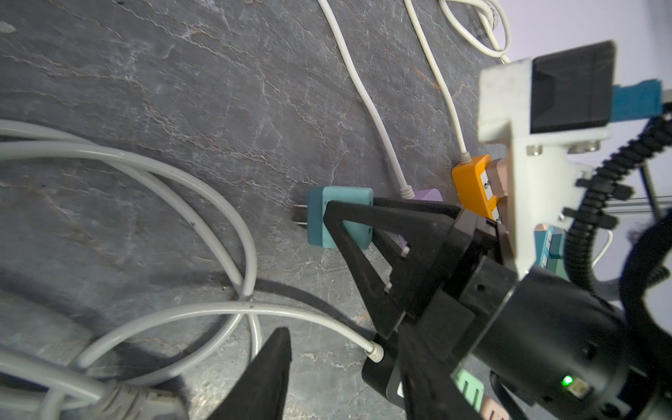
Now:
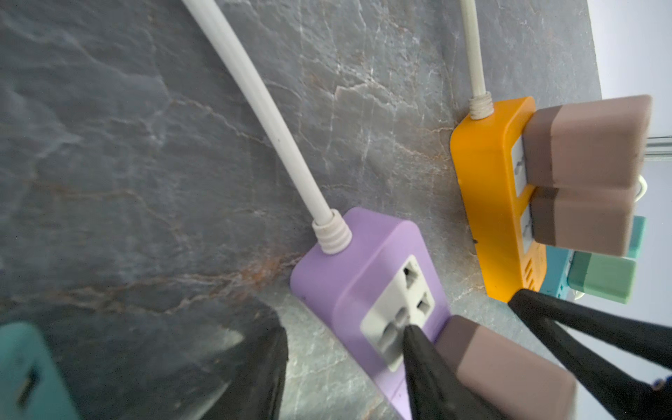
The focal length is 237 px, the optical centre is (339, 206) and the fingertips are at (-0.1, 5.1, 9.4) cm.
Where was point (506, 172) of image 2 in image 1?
[480, 186]
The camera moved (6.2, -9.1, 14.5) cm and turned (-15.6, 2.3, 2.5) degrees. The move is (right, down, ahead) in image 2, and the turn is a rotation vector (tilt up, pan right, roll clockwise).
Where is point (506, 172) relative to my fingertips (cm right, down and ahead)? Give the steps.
Match in image 1: (480, 186)
Lens distortion: small
Corrected for the turn = (480, 186) rotated by (15.6, -2.3, -2.5) degrees = (474, 113)
Parallax in y = 113 - 172 = -59 px
Pixels from centre = 113 - 206 = -93 px
Depth = (focal length · move down - pixels from centre · move ahead) / parallax = (237 · (-9.1) - (-93) · 14.5) / (-59) = (-2156.7 - (-1348.5)) / (-59) = -808.2 / (-59) = 13.7 cm
Right of the camera = (x - centre x) · depth / focal length = (506 - 339) · 13.7 / 237 = 9.7 cm
Down from the camera = (y - centre y) · depth / focal length = (172 - 206) · 13.7 / 237 = -2.0 cm
From the fingertips = (right, down, depth) - fingertips = (9.7, -2.0, 13.7) - (-0.1, 5.1, 9.4) = (9.8, -7.1, 4.3) cm
Between the fingers? no
